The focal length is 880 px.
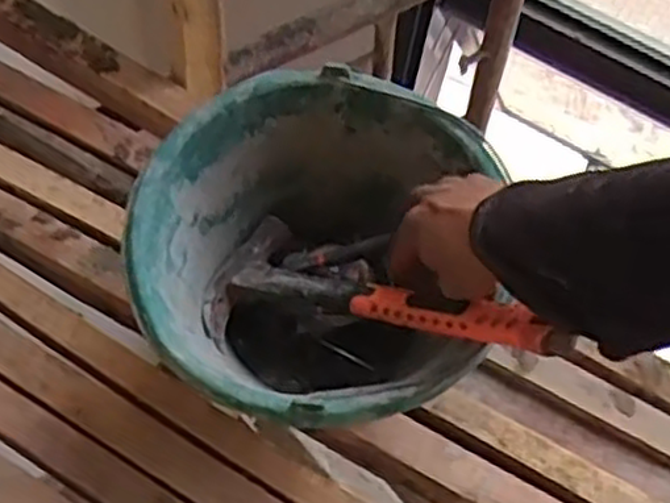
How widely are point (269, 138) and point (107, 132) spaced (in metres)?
0.219

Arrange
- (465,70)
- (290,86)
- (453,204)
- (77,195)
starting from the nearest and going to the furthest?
1. (453,204)
2. (290,86)
3. (77,195)
4. (465,70)

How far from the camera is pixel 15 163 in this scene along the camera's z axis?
85.7 centimetres

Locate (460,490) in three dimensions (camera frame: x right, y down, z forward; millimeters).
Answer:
(103, 198, 731)

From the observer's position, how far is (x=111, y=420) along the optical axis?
77.2 centimetres

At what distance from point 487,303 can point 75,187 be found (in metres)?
0.451

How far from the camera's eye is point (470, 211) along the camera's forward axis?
21.98 inches

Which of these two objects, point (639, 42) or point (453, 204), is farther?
point (639, 42)

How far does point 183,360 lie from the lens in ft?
1.932

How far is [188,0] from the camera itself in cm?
83.6

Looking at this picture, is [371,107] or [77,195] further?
[77,195]

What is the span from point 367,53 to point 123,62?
328 millimetres

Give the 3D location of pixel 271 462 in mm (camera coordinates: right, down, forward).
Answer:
(-53, 179, 747)

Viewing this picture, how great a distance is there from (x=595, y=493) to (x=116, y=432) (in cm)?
40.8

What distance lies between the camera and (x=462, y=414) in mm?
753

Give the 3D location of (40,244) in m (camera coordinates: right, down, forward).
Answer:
(-0.275, -0.007, 0.822)

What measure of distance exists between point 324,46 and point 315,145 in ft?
1.027

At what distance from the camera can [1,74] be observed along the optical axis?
89.4 centimetres

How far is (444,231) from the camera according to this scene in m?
0.574

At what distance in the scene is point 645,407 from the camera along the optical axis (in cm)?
75.6

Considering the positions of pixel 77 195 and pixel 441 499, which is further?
pixel 77 195

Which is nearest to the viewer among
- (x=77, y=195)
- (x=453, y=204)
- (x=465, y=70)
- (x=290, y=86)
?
(x=453, y=204)

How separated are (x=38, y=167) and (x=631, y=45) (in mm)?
881
